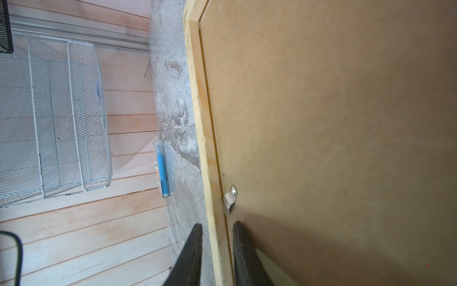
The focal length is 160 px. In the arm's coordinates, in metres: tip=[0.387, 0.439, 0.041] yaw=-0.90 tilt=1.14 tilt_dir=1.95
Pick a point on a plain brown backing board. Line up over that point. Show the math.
Plain brown backing board: pixel (321, 124)
Spot straight below the gripper: (232, 225)
Error right in the image ≈ 0.045 m
Error up in the image ≈ 0.063 m
Image right, in the arm's axes = (cos(yaw), sin(yaw)) = (cos(-0.90), sin(-0.90)) = (0.622, -0.783)
Image up, in the arm's axes = (-sin(yaw), cos(yaw)) = (0.783, 0.622)
Move = error right × image right + error up × image up = 0.045 × (0.622, -0.783) + 0.063 × (0.783, 0.622) = (0.077, 0.004) m
Goal = tip + move = (0.387, 0.439) + (0.077, 0.004) = (0.464, 0.443) m
Distance to move = √(0.077² + 0.004²) = 0.077 m
Already lined up (within 0.02 m)? 0.077 ≥ 0.02, so no
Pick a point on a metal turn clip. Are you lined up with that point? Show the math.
Metal turn clip: pixel (230, 198)
Spot straight below the gripper: (232, 225)
Error right in the image ≈ -0.003 m
Error up in the image ≈ 0.016 m
Image right, in the arm's axes = (cos(yaw), sin(yaw)) = (cos(-0.90), sin(-0.90)) = (0.622, -0.783)
Image up, in the arm's axes = (-sin(yaw), cos(yaw)) = (0.783, 0.622)
Move = error right × image right + error up × image up = -0.003 × (0.622, -0.783) + 0.016 × (0.783, 0.622) = (0.011, 0.012) m
Goal = tip + move = (0.387, 0.439) + (0.011, 0.012) = (0.398, 0.451) m
Distance to move = √(0.011² + 0.012²) = 0.016 m
Lined up (within 0.02 m)? 0.016 < 0.02, so yes
